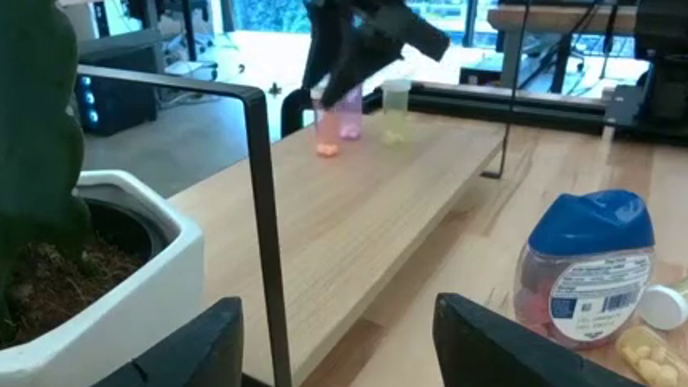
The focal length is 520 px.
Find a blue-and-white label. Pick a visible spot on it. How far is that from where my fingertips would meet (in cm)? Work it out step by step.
Where the fingertips would meet: pixel (338, 319), depth ≈ 11.0 cm
Blue-and-white label: pixel (596, 290), depth ≈ 28.8 cm
Ahead = object depth − fingertip depth = 28.8 − 11.0 = 17.8 cm
Right of the fingertips ≈ 16.1 cm
Down from the fingertips ≈ 1.5 cm
Distance = √(ahead² + right² + down²) = √(17.8² + 16.1² + 1.5²) = 24.0 cm
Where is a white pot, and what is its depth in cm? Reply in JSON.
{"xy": [13, 383], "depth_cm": 11.7}
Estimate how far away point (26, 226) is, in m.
0.161
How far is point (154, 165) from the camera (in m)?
3.131
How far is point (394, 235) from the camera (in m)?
0.356
